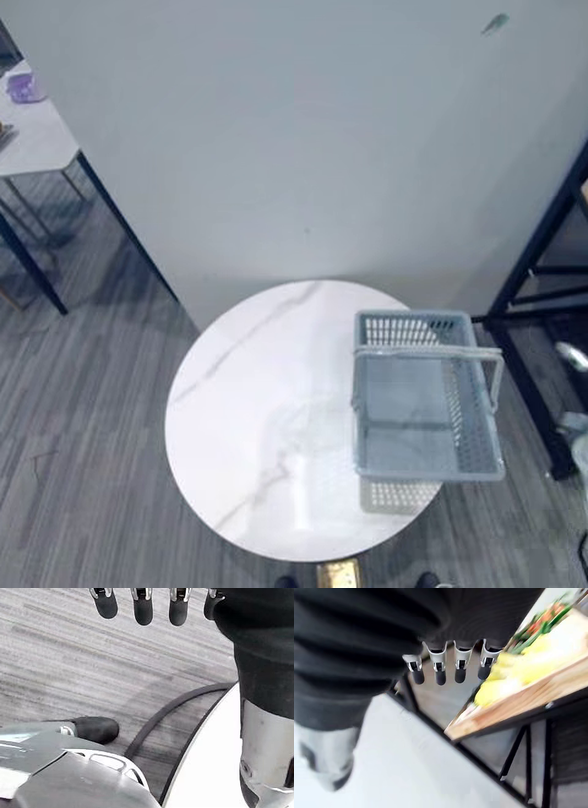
pixel (x=246, y=758) distance to camera: 0.088 m
pixel (x=40, y=658) camera range: 0.581 m
dist pixel (x=234, y=624) to pixel (x=40, y=658): 0.597 m
measured distance pixel (x=113, y=732) to pixel (x=246, y=758): 0.509 m
